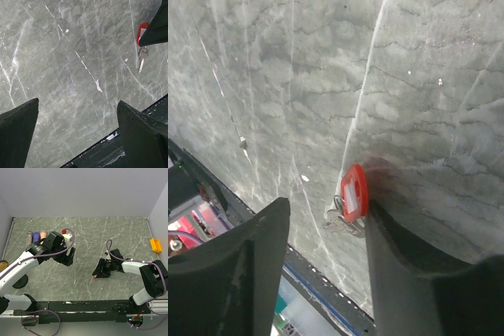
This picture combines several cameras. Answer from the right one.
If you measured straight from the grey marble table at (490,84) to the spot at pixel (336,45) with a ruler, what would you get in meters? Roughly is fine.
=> 0.06 meters
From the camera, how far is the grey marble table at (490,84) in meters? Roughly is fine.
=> 0.08 meters
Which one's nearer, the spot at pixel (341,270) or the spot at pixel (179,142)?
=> the spot at pixel (341,270)
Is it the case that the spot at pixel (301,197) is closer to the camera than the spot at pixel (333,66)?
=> no
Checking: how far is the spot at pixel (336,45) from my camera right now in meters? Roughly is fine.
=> 0.11 meters
